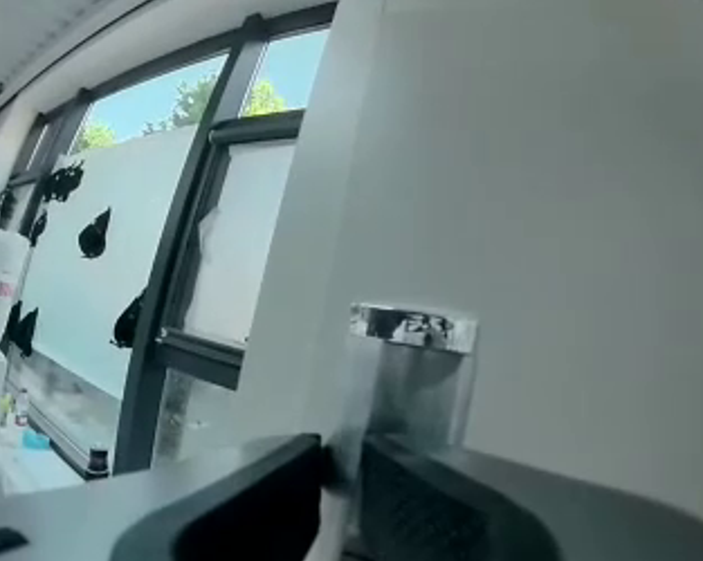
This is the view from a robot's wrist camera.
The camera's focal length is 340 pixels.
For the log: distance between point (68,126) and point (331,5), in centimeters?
207.1 cm
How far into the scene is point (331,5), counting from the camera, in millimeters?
1238 mm
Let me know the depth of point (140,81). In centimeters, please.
171.5 cm
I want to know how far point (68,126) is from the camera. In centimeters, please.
187.9 cm
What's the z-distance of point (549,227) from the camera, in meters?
0.115 m
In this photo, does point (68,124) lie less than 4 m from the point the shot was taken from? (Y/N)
Y
